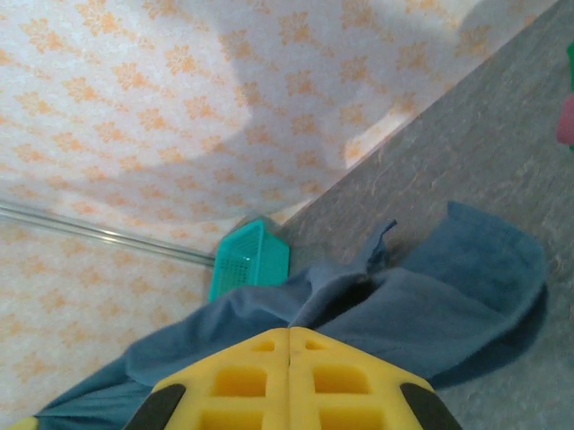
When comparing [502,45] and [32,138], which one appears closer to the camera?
[502,45]

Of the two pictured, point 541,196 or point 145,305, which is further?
point 145,305

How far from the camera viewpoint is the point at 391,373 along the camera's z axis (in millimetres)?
67

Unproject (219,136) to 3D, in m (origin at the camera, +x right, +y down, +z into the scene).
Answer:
(-0.141, -0.149, 0.691)

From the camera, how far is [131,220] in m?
0.91

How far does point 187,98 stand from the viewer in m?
0.62

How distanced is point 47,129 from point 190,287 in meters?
0.55

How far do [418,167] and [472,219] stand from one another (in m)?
0.16

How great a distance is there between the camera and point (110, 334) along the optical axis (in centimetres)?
83.1

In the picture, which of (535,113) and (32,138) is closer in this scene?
(535,113)

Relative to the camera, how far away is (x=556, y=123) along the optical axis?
1.461ft

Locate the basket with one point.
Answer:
(251, 258)

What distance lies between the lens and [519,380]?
1.300 ft

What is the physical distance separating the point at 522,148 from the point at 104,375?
606mm

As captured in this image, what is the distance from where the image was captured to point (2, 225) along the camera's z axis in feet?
2.65

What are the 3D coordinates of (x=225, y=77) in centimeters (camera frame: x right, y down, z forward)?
(-10.9, -22.6, 58.6)

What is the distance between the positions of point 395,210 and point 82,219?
0.77 metres

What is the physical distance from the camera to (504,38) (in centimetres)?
54.2
